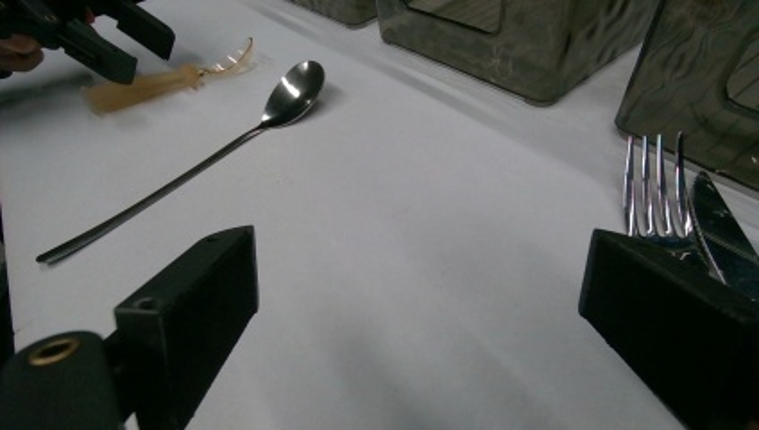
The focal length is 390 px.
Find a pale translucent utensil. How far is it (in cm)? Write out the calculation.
Location: (110, 97)
Edge pixels: (88, 104), (251, 55)
Size in the image = sqrt((251 - 88)**2 + (104 - 55)**2) = 170 px
True size ~ 12.3 cm
Distance from the camera = focal length * true size / size in the image = 390 * 12.3 / 170 = 28.2 cm
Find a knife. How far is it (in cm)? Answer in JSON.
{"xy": [731, 253], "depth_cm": 13.6}
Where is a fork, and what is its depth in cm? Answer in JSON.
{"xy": [657, 219], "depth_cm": 15.3}
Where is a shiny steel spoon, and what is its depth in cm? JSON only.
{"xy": [296, 92], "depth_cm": 23.8}
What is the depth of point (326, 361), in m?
0.138
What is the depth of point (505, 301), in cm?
14.2
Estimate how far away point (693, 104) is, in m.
0.156
